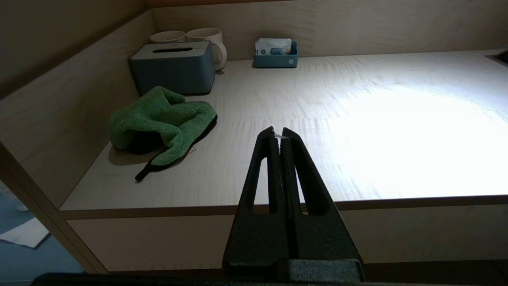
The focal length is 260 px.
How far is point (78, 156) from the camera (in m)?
0.379
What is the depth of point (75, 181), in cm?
36.9
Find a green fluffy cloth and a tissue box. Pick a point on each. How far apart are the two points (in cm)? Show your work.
Green fluffy cloth: at (168, 120), depth: about 42.6 cm
Tissue box: at (172, 66), depth: about 53.5 cm
Offset in the image plane: about 12.8 cm
Depth offset = 53.5 - 42.6 = 10.9 cm
Distance = sqrt(offset in the image plane^2 + depth offset^2) = sqrt(12.8^2 + 10.9^2) = 16.8 cm
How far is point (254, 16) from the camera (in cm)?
67.3
